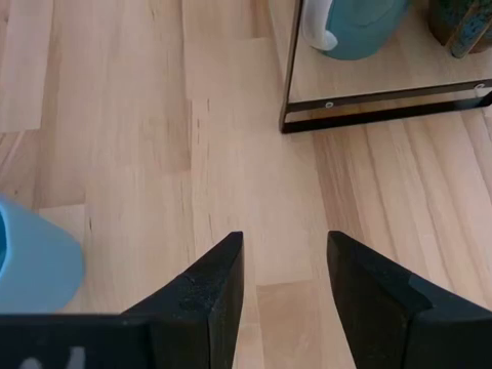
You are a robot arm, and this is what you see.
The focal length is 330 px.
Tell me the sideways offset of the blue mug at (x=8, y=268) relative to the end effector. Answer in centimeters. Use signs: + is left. 14.5
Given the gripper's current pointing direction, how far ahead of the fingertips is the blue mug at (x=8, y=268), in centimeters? 5.4
